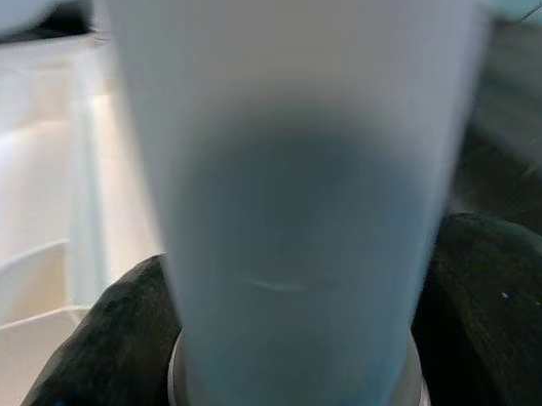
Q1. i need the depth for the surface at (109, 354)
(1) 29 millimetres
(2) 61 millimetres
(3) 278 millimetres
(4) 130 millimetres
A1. (2)

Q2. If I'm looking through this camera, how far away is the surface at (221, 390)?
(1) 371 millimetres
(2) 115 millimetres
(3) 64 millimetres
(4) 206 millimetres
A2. (3)

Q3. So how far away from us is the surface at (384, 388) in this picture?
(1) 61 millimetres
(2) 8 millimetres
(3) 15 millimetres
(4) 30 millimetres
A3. (1)

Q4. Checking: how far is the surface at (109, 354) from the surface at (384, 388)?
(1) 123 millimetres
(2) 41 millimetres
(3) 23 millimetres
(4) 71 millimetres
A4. (2)

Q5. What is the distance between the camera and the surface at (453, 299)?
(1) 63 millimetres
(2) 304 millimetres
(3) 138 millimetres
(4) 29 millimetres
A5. (1)

